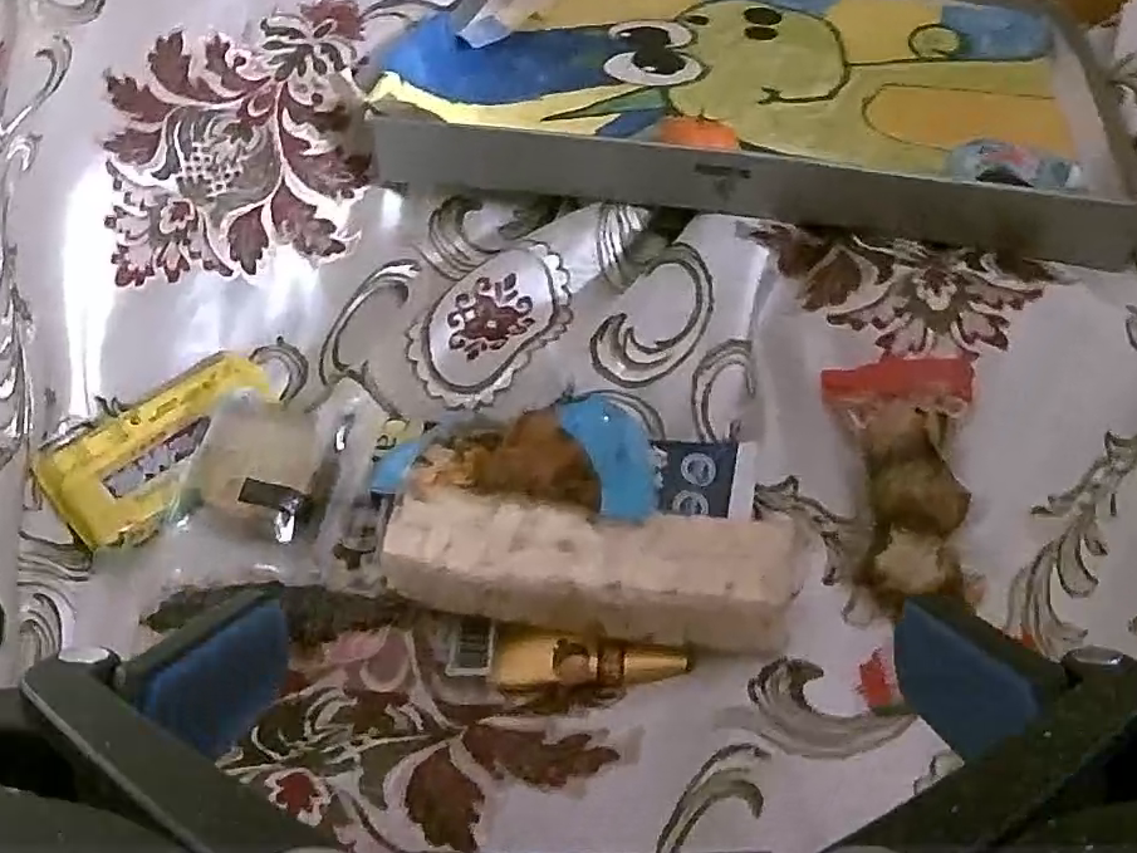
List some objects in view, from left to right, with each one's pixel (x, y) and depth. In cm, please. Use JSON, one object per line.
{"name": "yellow snack package", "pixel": [114, 480], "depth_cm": 33.5}
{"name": "clear plastic packet", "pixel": [266, 491], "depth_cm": 32.0}
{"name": "beige rectangular block", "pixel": [720, 584], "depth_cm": 27.6}
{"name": "clear plastic packet", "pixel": [900, 415], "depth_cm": 33.0}

